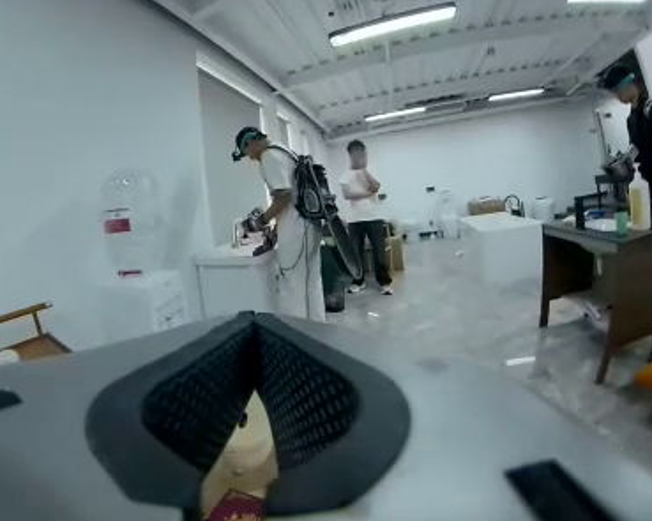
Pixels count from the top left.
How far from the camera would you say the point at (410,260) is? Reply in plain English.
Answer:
The scene depth at the point at (410,260) is 4.69 meters.
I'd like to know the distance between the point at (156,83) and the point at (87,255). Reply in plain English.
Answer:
The point at (87,255) lies at a distance from the point at (156,83) of about 1.31 meters.
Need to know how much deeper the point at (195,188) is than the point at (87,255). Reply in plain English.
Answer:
The offset in depth of the point at (195,188) relative to the point at (87,255) is 0.80 meters.
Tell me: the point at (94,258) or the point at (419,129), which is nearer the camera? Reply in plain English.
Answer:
Weighing the point at (94,258) against the point at (419,129) for camera distance, the nearer is the point at (94,258).
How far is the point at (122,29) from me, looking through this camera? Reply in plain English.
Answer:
The camera's distance to the point at (122,29) comes out to 0.99 meters.
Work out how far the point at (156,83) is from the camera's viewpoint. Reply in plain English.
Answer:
The image puts the point at (156,83) at a depth of 1.36 meters.
